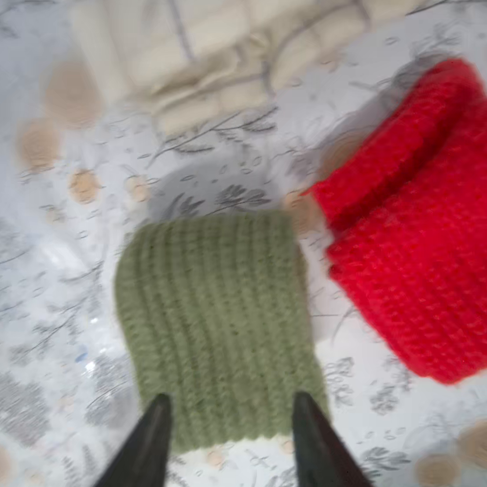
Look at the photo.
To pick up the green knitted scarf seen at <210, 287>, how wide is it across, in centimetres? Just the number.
9.8
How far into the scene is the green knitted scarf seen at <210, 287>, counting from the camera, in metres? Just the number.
0.152
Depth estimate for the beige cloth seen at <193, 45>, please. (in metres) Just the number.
0.139
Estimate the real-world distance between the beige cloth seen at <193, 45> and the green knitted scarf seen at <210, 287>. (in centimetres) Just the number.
10.9
